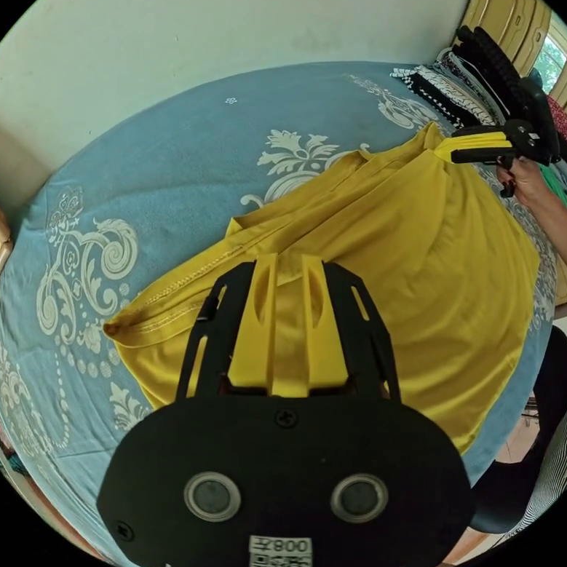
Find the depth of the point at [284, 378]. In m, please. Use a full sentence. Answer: Looking through the camera, the point at [284, 378] is about 0.205 m away.
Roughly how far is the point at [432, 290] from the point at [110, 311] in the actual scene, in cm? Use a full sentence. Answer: Going straight from the point at [432, 290] to the point at [110, 311] covers 44.6 cm.
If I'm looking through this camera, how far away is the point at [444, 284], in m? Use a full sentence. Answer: The point at [444, 284] lies at roughly 0.245 m from the camera.
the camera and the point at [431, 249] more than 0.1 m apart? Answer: yes
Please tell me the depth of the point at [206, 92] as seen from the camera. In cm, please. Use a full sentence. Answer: In camera coordinates, the point at [206, 92] has a depth of 32.9 cm.
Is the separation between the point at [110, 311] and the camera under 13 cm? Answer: no
